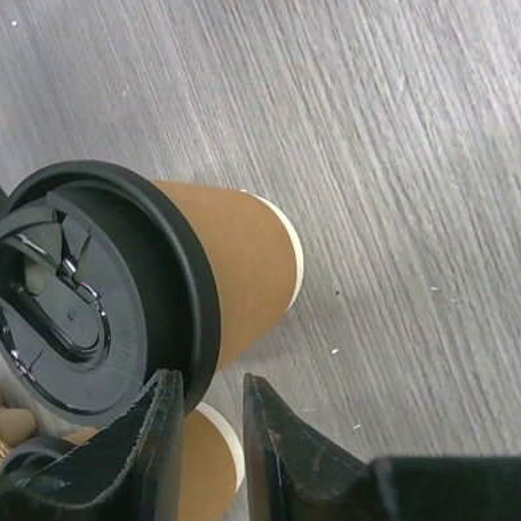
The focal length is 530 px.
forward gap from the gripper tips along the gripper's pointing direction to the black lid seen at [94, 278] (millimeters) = 20
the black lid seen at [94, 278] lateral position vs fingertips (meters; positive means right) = -0.032
